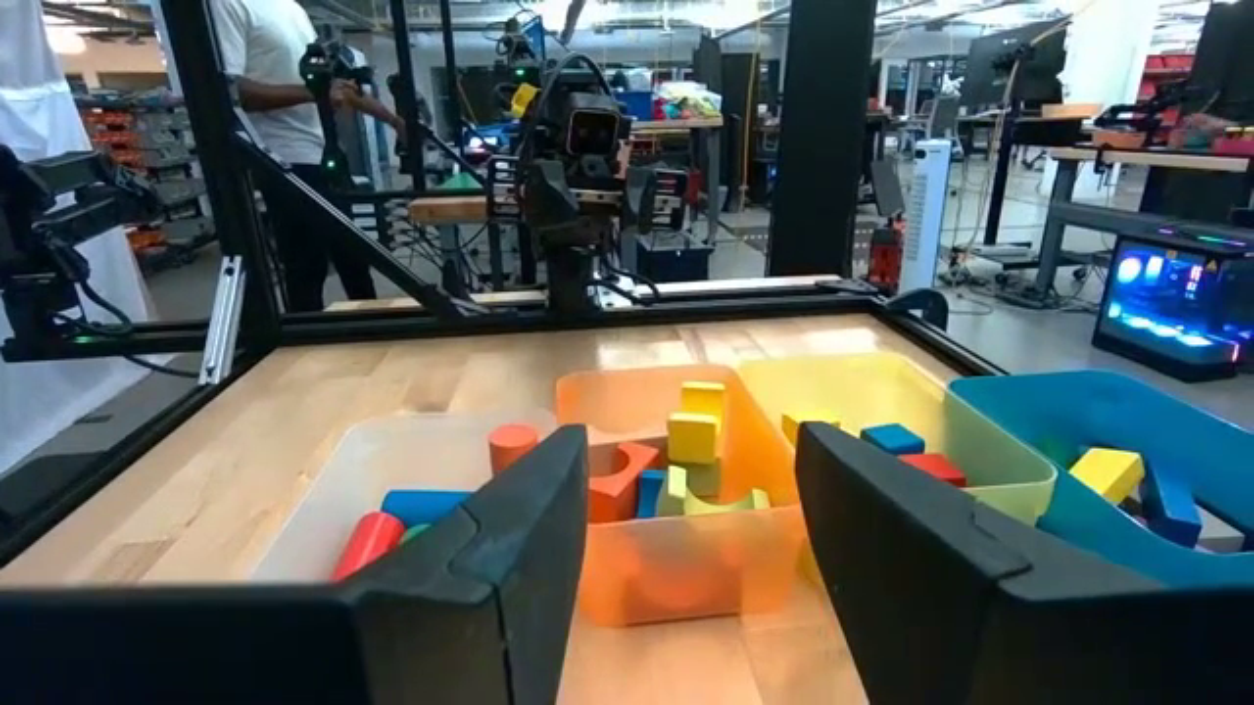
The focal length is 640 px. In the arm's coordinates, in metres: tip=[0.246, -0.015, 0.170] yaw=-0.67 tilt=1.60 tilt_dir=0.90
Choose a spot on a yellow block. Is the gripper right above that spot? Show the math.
Yellow block: at (1108, 469)
Going straight down, the gripper lands: below the picture
Error right in the picture ≈ 0.258 m
Error up in the picture ≈ 0.216 m
Picture right, in the arm's axes = (cos(yaw), sin(yaw)) = (cos(-0.67), sin(-0.67)) = (0.784, -0.621)
Picture up, in the arm's axes = (-sin(yaw), cos(yaw)) = (0.621, 0.784)
Move = error right × picture right + error up × picture up = 0.258 × (0.784, -0.621) + 0.216 × (0.621, 0.784) = (0.336, 0.009) m
Target = tip + move = (0.246, -0.015) + (0.336, 0.009) = (0.582, -0.006) m
Distance to move = √(0.336² + 0.009²) = 0.336 m
Lined up (within 0.02 m)? 0.336 ≥ 0.02, so no
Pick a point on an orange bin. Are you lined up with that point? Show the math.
Orange bin: at (676, 566)
Going straight down, the gripper lands: below the picture
Error right in the picture ≈ 0.012 m
Error up in the picture ≈ 0.163 m
Picture right, in the arm's axes = (cos(yaw), sin(yaw)) = (cos(-0.67), sin(-0.67)) = (0.784, -0.621)
Picture up, in the arm's axes = (-sin(yaw), cos(yaw)) = (0.621, 0.784)
Move = error right × picture right + error up × picture up = 0.012 × (0.784, -0.621) + 0.163 × (0.621, 0.784) = (0.111, 0.120) m
Target = tip + move = (0.246, -0.015) + (0.111, 0.120) = (0.357, 0.105) m
Distance to move = √(0.111² + 0.120²) = 0.163 m
Lined up (within 0.02 m)? 0.163 ≥ 0.02, so no
